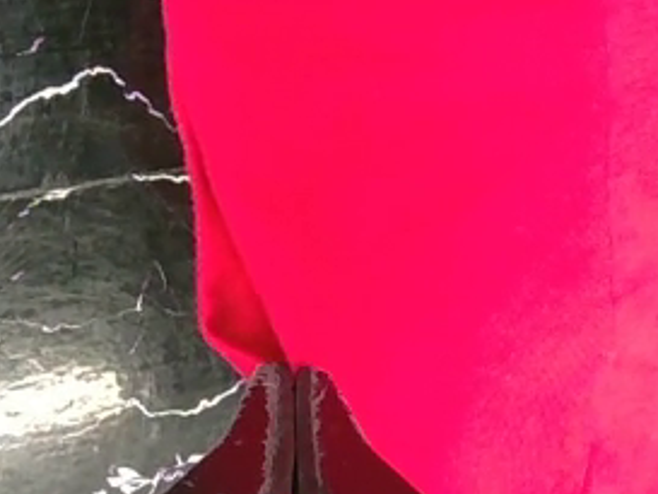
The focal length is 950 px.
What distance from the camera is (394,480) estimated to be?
97mm

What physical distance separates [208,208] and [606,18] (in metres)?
0.11

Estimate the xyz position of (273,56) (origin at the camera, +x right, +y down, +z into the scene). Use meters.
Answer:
(-0.012, -0.040, 0.200)

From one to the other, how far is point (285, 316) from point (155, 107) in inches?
2.16

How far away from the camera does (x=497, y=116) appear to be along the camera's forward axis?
224mm

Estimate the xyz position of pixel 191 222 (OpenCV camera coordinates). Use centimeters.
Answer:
(-3.2, -0.6, 21.8)

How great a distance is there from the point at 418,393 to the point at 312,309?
4.0 centimetres

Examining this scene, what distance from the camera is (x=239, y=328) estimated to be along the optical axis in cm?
21.5

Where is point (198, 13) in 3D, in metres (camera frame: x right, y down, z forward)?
(-0.027, -0.048, 0.194)

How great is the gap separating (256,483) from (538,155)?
15.5 centimetres

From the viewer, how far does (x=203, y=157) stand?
20.3cm

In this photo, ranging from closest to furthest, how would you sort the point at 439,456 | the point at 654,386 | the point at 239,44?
the point at 239,44, the point at 439,456, the point at 654,386

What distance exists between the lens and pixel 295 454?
0.351ft

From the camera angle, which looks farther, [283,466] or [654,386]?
[654,386]

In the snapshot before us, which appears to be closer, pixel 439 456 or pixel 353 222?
pixel 353 222

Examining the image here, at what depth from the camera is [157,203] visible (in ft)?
0.70

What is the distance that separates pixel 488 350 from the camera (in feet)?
0.80

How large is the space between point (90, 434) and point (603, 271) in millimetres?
138

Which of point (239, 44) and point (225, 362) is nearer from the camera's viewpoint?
point (239, 44)

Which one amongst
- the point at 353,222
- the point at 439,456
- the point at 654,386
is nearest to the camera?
the point at 353,222

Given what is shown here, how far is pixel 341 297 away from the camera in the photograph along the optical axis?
0.22 m

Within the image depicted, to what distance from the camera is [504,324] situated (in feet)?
0.80

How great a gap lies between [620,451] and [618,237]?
0.07 m
